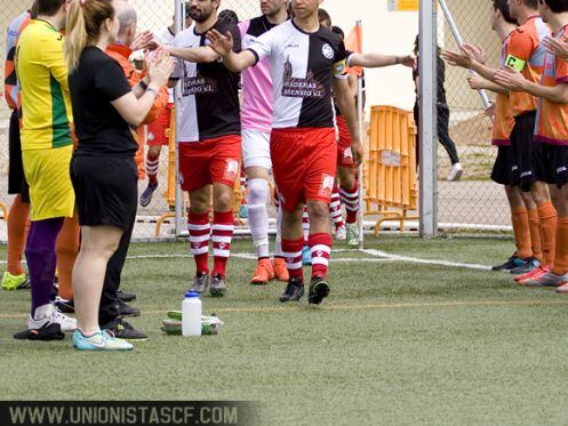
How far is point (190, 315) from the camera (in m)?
16.297
